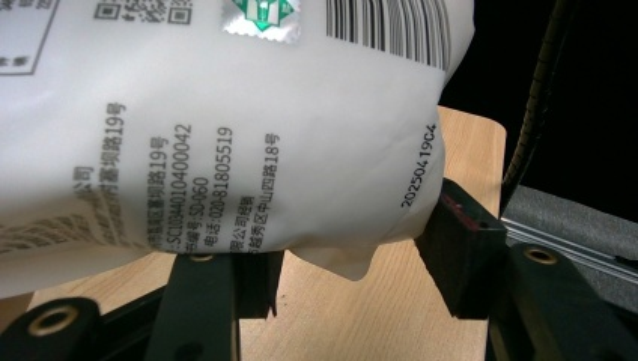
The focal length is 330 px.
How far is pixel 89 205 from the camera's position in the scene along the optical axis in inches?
2.26

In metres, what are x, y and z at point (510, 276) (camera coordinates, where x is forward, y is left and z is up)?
(0.066, -0.039, -0.019)

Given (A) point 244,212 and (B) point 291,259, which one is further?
(B) point 291,259

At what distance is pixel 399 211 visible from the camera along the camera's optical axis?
0.07 metres

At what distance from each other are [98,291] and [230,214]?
0.16 meters

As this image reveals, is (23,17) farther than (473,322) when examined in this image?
No

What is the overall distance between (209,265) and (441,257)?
5.5 cm

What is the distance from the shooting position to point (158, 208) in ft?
0.20

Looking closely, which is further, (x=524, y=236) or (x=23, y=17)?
(x=524, y=236)

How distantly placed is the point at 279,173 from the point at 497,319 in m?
0.06

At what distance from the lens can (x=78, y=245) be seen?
67 mm

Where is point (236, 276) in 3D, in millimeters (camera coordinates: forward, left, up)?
(68, 17, -20)

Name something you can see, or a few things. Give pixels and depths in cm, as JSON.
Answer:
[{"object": "pouch", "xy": [224, 136], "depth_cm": 5.8}]

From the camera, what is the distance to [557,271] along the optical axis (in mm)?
63

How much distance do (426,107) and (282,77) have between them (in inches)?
1.21

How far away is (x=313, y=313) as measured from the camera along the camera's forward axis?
172 mm

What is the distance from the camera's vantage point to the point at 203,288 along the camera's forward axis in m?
0.06

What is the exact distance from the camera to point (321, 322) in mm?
169
